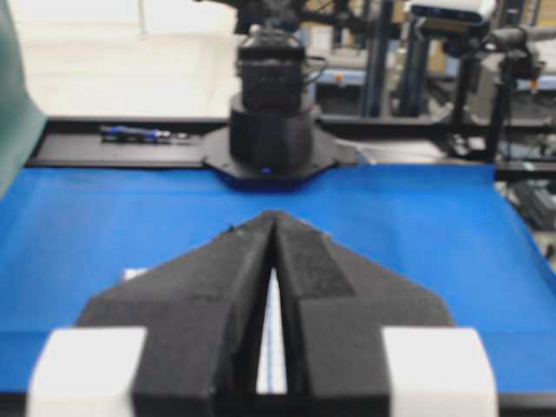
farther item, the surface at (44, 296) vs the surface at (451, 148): the surface at (451, 148)
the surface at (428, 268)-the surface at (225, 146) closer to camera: the surface at (428, 268)
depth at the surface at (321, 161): 73.6 centimetres
